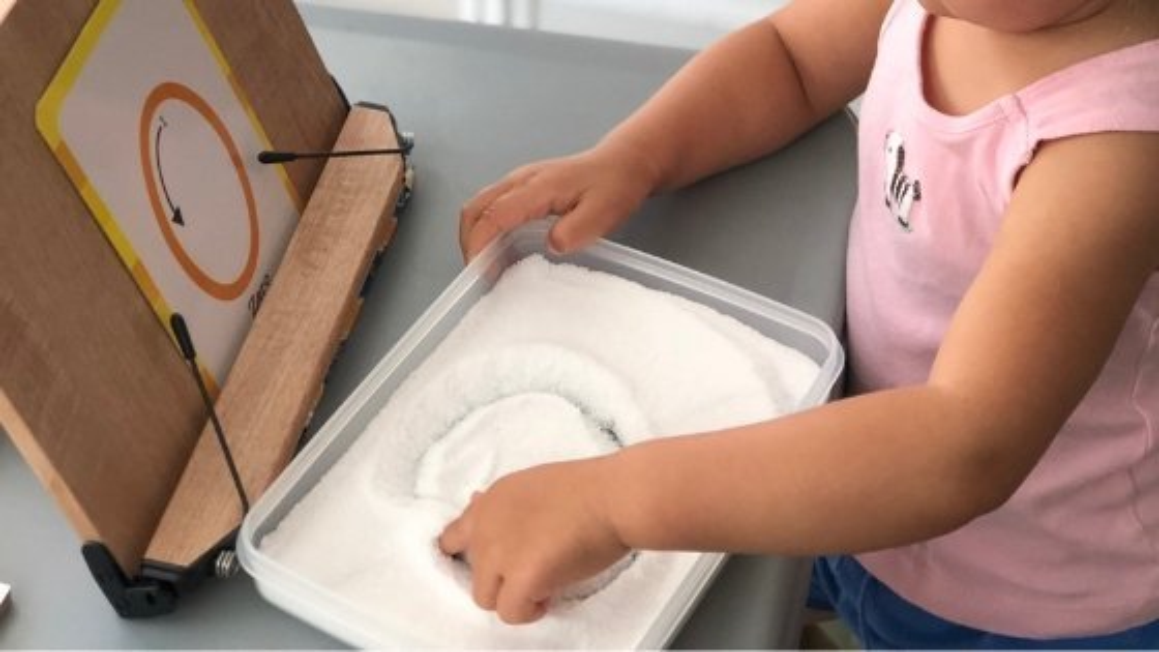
1. How far back from the lens is the wooden stand @ (x=290, y=342)?
Its depth is about 96.6 centimetres.
2. camera to pixel (x=187, y=162) distance pls
Pixel (x=187, y=162) sits about 94.4 centimetres away.
3. Range to pixel (x=570, y=508)?
87.9 centimetres, roughly.
4. Please compute the straight-line distance between pixel (x=162, y=506) and the wooden stand @ (x=290, y=342).
Straight line: 11.5 centimetres.
5. What's the distance from my viewpoint to pixel (x=408, y=402)?
It's roughly 96.0 centimetres from the lens.
